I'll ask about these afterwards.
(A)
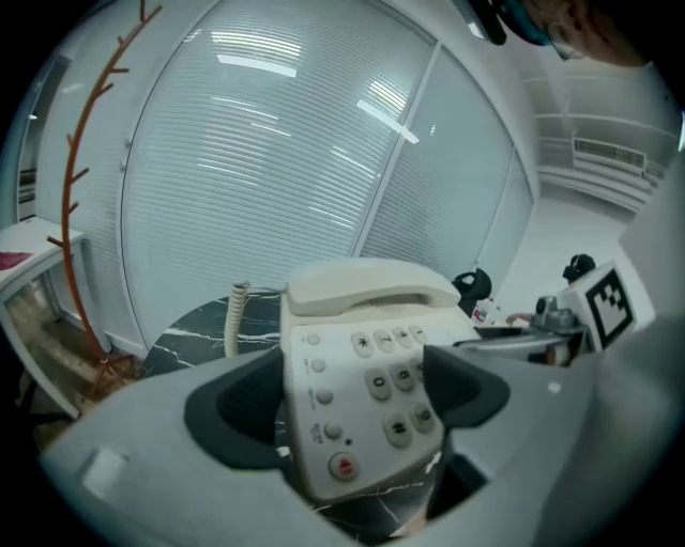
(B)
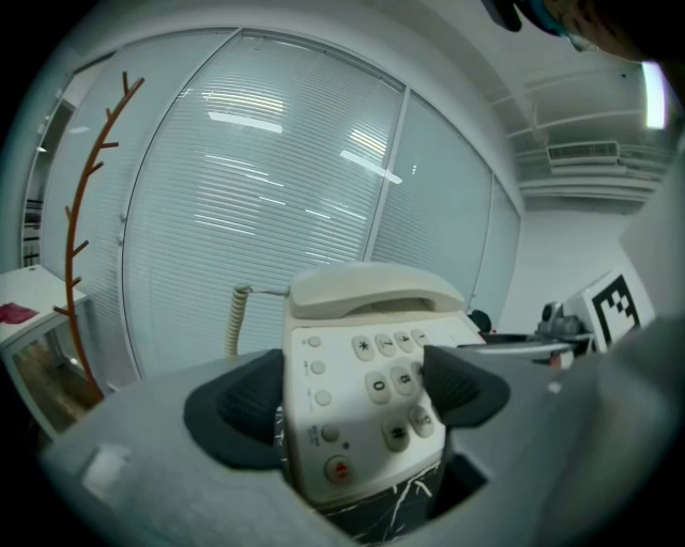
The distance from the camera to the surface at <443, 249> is 918 mm.
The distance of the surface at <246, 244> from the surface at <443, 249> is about 1064 mm.
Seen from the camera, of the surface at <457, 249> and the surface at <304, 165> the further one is the surface at <457, 249>.
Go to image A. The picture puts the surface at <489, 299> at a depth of 1002 mm.
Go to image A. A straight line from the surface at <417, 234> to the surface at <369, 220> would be 329 mm long.
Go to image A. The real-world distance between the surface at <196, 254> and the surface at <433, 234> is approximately 1189 mm.
